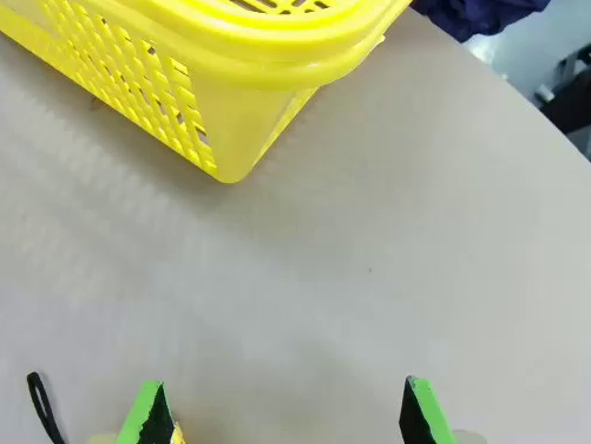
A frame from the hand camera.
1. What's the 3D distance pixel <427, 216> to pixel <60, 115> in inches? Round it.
roughly 10 in
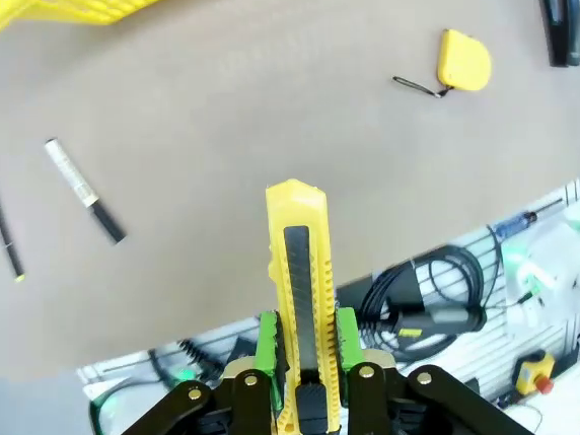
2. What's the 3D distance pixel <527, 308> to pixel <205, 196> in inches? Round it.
roughly 24 in
